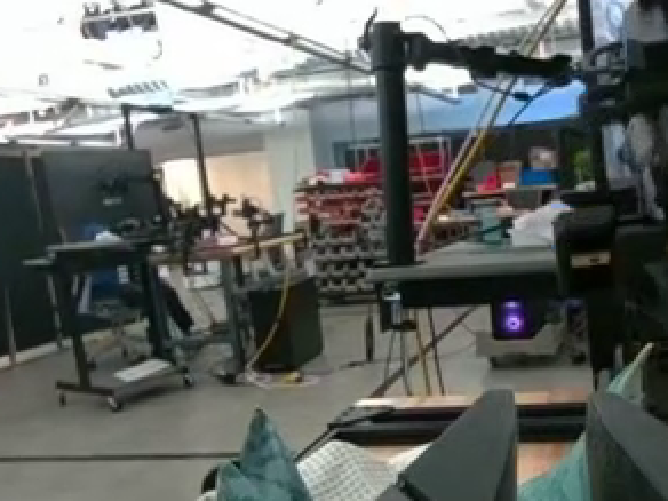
The photo places point (163,44) at a depth of 5.12 m.
The direct distance between point (200,1) and point (44,1) works out to 1.04 m.
Measured from the camera, point (44,1) is 5.07 m away.
